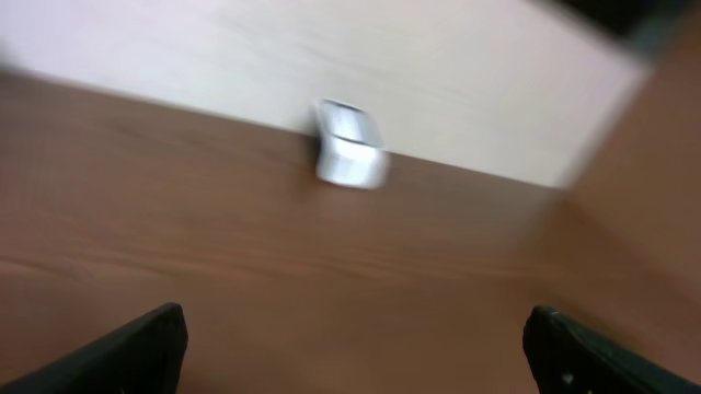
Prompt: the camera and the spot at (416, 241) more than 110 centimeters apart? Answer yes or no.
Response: no

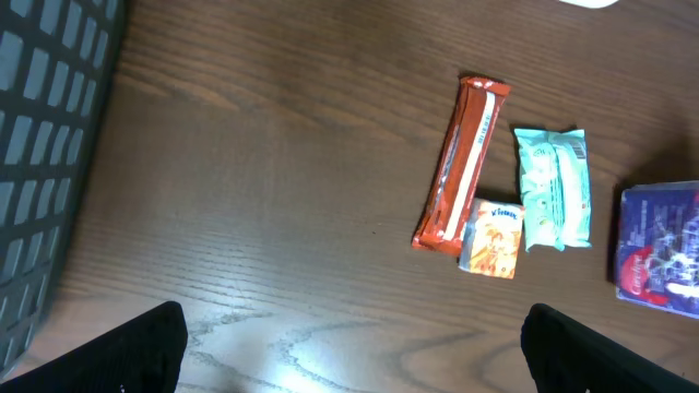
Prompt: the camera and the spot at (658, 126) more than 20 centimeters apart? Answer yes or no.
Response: yes

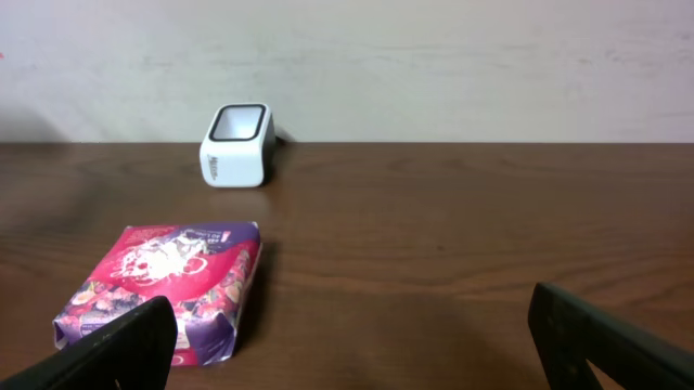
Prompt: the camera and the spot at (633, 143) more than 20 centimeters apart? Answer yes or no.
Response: yes

